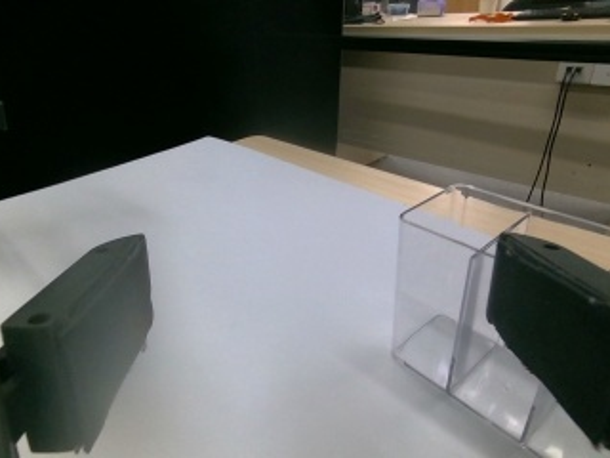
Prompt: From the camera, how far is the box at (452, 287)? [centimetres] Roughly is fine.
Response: 21 cm

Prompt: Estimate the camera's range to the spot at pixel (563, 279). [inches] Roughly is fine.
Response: 3 in

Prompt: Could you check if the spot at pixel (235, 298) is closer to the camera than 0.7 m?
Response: Yes

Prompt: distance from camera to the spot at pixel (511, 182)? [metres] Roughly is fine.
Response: 1.48 m

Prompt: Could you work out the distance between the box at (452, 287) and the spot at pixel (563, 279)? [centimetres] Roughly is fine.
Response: 14 cm

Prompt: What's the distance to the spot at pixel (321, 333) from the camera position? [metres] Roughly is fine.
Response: 0.29 m

